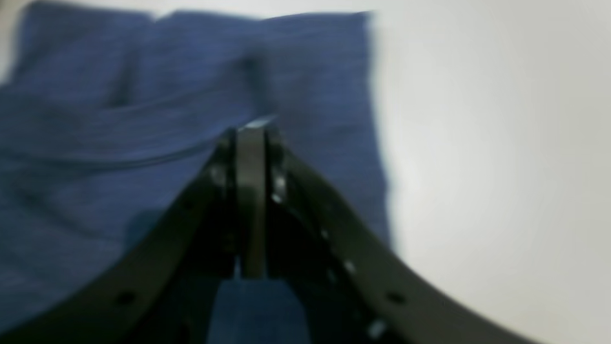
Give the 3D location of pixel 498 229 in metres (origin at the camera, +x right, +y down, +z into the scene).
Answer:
(0.095, 0.029, 0.184)

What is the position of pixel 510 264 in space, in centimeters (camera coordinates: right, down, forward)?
(10.1, 4.5, 18.2)

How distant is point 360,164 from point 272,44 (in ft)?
0.256

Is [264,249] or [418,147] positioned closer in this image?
[264,249]

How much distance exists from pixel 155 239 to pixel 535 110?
19.6cm

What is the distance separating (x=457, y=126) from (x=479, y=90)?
0.074 feet

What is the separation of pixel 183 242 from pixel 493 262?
0.166m

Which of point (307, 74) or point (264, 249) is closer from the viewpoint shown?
point (264, 249)

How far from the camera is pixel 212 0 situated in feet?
0.616

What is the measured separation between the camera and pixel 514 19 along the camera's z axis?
0.638 feet

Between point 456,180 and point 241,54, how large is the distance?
12.8 cm

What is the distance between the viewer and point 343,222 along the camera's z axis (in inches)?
3.07

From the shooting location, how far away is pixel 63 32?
0.182m

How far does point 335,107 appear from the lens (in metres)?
0.184

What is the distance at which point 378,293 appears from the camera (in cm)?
5.9

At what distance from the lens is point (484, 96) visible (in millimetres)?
190

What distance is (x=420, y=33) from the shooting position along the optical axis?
7.54 inches

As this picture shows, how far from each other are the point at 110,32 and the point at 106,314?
18.0 centimetres

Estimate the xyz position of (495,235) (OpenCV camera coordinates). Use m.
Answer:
(0.094, 0.032, 0.183)

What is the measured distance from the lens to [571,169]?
0.617 ft
